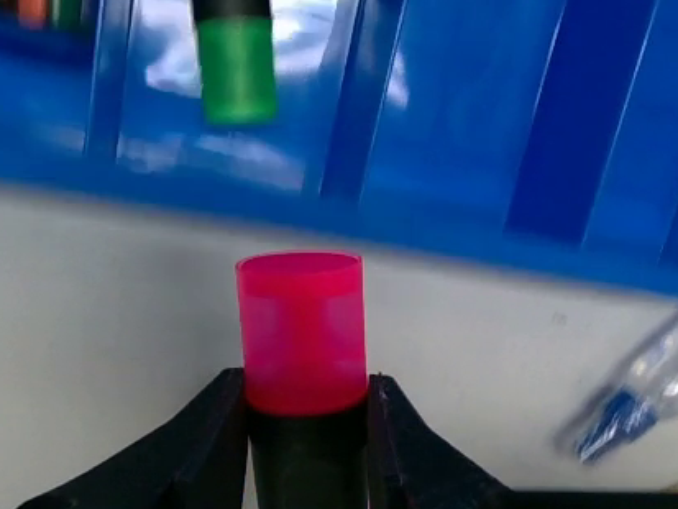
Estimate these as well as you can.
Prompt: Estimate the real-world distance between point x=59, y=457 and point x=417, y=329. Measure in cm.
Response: 16.5 centimeters

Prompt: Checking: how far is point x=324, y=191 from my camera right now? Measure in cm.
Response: 25.8 centimeters

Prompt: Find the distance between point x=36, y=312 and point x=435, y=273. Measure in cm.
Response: 16.6 centimeters

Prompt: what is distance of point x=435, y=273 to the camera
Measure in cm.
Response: 28.4 centimeters

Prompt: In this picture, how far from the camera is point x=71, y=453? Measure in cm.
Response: 26.8 centimeters

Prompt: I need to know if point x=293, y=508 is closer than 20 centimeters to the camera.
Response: Yes

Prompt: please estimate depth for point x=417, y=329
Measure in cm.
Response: 28.8 centimeters

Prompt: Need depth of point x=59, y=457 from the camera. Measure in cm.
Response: 26.7 centimeters

